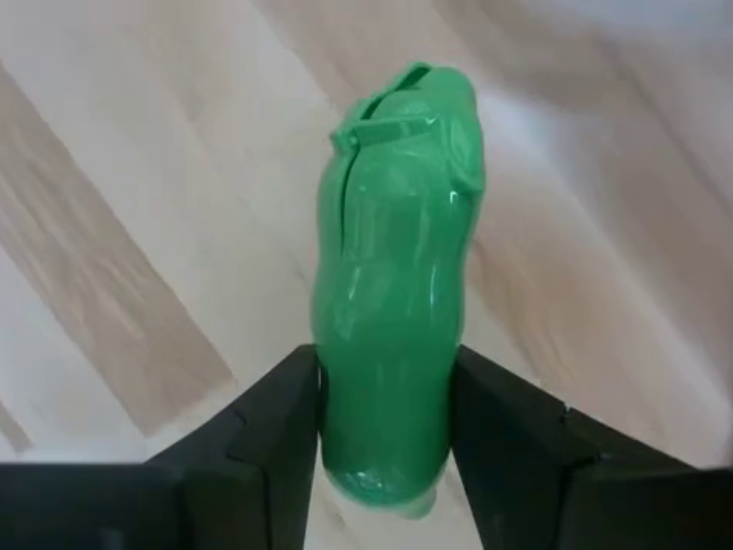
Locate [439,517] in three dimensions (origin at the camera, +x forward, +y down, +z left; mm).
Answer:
(179, 87, -26)

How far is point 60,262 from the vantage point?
182 mm

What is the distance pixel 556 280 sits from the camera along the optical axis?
16.6 cm

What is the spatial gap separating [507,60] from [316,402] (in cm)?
12.6

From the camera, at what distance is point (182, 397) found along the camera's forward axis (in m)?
0.183

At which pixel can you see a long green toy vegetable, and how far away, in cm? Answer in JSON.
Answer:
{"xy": [394, 275], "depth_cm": 8.7}

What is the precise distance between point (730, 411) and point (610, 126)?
3.91 inches

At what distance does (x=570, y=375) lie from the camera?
169 mm

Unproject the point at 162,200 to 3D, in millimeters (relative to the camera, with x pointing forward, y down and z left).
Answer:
(176, -27, 74)

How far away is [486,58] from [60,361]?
0.190 metres

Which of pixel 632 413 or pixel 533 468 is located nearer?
pixel 533 468

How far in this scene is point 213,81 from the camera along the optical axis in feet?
0.555

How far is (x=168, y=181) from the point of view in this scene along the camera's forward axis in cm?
17.5

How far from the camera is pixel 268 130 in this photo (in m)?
0.169

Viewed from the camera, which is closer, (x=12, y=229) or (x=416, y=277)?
(x=416, y=277)

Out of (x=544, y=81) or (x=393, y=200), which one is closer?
(x=393, y=200)

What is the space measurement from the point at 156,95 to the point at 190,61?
0.017 metres

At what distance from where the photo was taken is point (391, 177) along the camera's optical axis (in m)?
0.083
